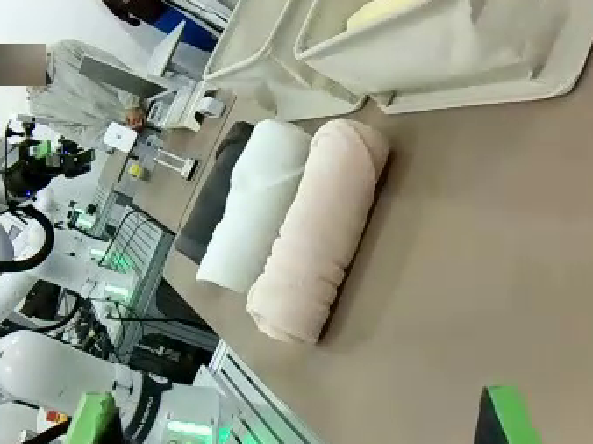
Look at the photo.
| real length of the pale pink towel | 215 mm |
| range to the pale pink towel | 568 mm |
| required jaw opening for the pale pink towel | 72 mm |
